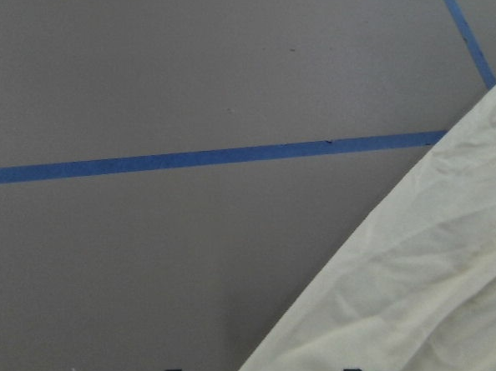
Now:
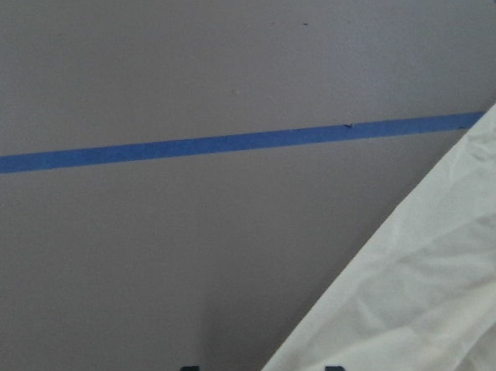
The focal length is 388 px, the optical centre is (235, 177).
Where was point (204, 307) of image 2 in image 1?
[205, 299]
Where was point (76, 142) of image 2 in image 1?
[90, 155]
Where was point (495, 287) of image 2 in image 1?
[452, 282]
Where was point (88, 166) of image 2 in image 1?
[102, 175]
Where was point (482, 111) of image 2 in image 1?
[445, 130]
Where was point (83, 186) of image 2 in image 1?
[97, 193]
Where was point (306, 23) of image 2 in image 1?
[293, 50]
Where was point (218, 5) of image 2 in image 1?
[215, 32]
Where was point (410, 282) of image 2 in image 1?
[380, 277]
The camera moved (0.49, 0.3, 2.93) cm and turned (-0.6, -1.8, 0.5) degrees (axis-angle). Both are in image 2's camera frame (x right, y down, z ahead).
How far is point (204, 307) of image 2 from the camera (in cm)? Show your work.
Same point in image 1: (205, 299)
Lens distortion: small
Without the rotation = (205, 299) rotated by (0.6, 1.8, -0.5) degrees = (218, 295)
Parallax in x = 218 - 204 = 14 px
Pixels from centre = 218 - 235 = -17 px
Depth = (focal length * move right - pixels from centre * move ahead) / parallax = (388 * 0.49 - (-17) * 2.93) / 14 = (190.12 - (-49.81)) / 14 = 239.93 / 14 = 17.1 cm
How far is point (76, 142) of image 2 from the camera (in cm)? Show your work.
Same point in image 1: (90, 155)
Lens distortion: small
Without the rotation = (90, 155) rotated by (0.6, 1.8, -0.5) degrees = (103, 152)
Parallax in x = 103 - 76 = 27 px
Pixels from centre = 103 - 235 = -132 px
Depth = (focal length * move right - pixels from centre * move ahead) / parallax = (388 * 0.49 - (-132) * 2.93) / 27 = (190.12 - (-386.76)) / 27 = 576.88 / 27 = 21.4 cm
